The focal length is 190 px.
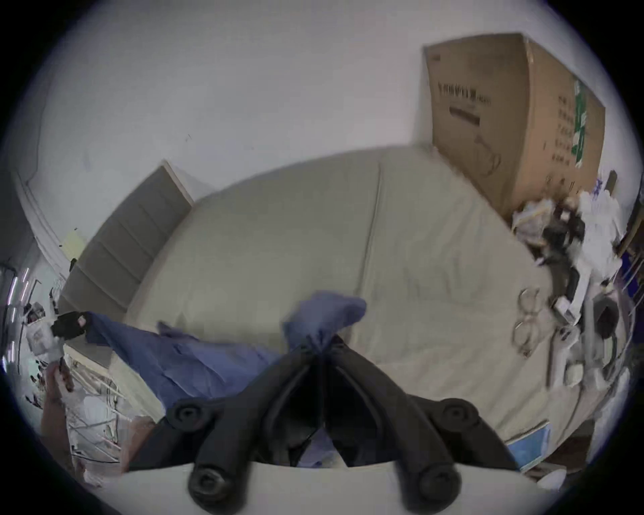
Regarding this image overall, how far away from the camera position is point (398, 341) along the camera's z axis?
0.279 m

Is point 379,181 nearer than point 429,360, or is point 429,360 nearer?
point 429,360

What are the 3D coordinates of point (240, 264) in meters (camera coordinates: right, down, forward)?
(-0.231, 0.018, 0.507)

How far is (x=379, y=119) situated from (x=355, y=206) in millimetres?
543

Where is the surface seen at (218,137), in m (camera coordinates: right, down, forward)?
(-0.549, -0.639, 0.783)

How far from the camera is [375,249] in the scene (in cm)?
41.2

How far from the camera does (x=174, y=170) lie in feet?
2.985

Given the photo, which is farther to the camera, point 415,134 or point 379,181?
point 415,134

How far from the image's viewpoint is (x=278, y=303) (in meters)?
0.391

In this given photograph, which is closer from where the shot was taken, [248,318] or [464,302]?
[464,302]

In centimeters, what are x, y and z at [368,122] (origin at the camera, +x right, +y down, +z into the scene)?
(21.4, -62.1, 71.7)

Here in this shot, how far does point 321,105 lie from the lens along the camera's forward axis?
670 mm

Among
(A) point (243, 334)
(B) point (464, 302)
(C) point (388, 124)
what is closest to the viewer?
(B) point (464, 302)

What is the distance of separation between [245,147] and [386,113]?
714mm

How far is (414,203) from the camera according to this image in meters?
0.475

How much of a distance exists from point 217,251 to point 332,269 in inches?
16.58

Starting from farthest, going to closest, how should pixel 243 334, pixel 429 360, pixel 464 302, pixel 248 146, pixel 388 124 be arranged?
pixel 248 146
pixel 388 124
pixel 243 334
pixel 464 302
pixel 429 360

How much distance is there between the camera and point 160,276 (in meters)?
0.628

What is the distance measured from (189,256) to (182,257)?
0.196ft

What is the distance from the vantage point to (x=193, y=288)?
19.90 inches

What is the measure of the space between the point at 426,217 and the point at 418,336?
11.86 inches

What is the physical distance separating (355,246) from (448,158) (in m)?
0.615

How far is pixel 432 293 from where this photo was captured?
311 millimetres
